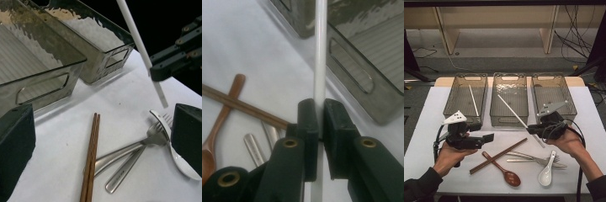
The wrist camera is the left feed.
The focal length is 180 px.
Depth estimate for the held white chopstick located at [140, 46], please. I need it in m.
Roughly 0.203 m from the viewpoint.
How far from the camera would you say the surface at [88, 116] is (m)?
Around 0.303 m.
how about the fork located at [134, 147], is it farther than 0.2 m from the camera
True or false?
True
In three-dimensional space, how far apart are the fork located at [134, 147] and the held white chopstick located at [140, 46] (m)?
Around 0.157 m.
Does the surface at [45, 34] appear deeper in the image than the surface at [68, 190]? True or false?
True
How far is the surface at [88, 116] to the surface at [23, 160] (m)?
Roughly 0.221 m in a straight line.
